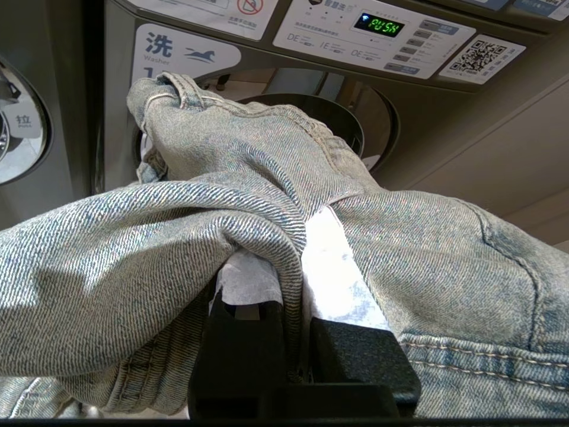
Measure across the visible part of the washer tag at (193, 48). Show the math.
True size ≈ 14.5 cm
Endpoints: (133, 53), (232, 45)
Size in the image = √((232 − 133)² + (53 − 45)²) = 99 px
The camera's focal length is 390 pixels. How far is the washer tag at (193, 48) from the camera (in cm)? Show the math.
Depth = focal length × true size / size in the image = 390 × 14.5 / 99 = 57.1 cm
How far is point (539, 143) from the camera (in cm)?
84.5
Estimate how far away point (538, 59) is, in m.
0.644
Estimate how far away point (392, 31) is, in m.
0.548
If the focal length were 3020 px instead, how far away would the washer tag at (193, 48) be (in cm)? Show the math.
Depth = focal length × true size / size in the image = 3020 × 14.5 / 99 = 442.3 cm
